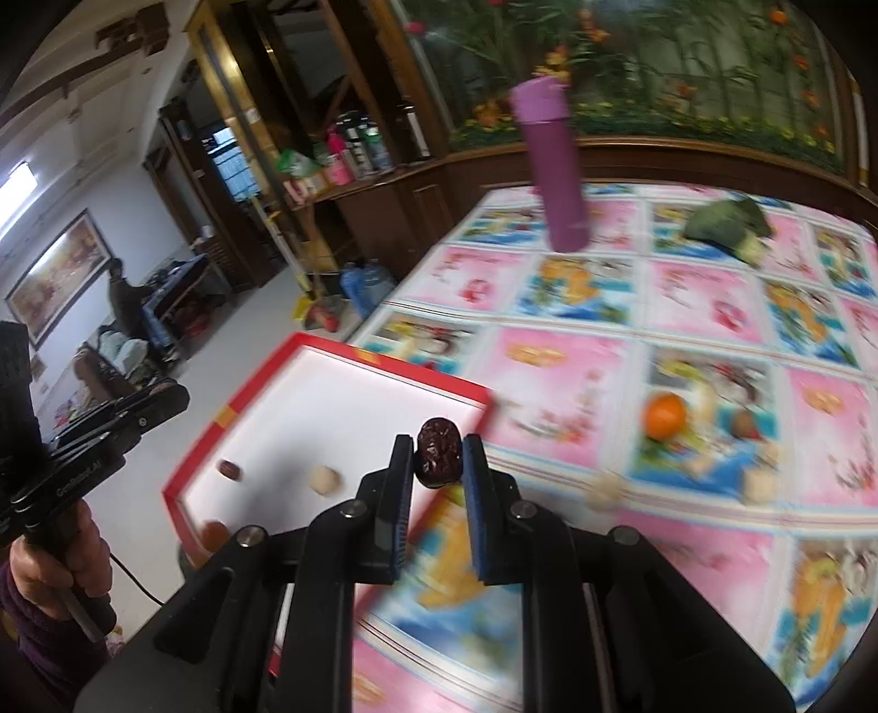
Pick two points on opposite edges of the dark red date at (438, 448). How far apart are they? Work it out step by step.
Actual size ≈ 2.7 cm
Opposite edges: (438, 417), (438, 489)
Size in pixels = 489 − 417 = 72 px
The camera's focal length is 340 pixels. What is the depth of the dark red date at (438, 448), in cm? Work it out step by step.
Distance = focal length × actual size ÷ size in pixels = 340 × 2.7 ÷ 72 = 12.8 cm
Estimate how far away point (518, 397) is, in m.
0.270
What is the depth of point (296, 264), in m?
2.250
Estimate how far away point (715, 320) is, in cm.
24.0
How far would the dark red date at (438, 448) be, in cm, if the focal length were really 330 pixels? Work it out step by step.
Distance = focal length × actual size ÷ size in pixels = 330 × 2.7 ÷ 72 = 12.4 cm
